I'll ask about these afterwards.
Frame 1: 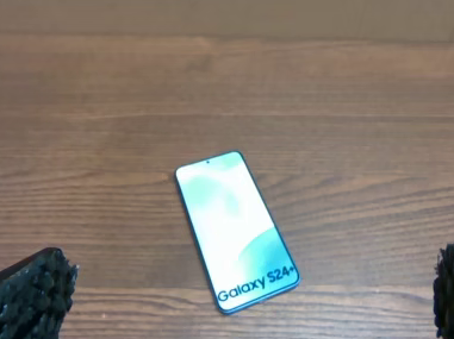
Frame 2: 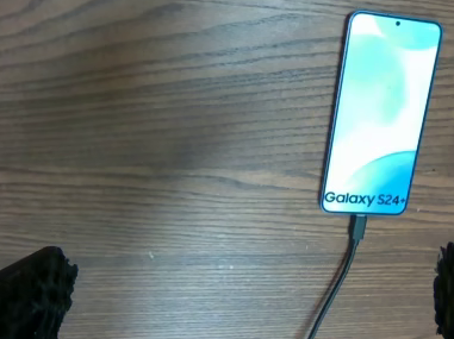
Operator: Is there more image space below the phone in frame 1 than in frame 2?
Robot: no
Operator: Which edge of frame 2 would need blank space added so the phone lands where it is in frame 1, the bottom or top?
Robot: top
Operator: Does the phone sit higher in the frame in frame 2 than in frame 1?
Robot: yes
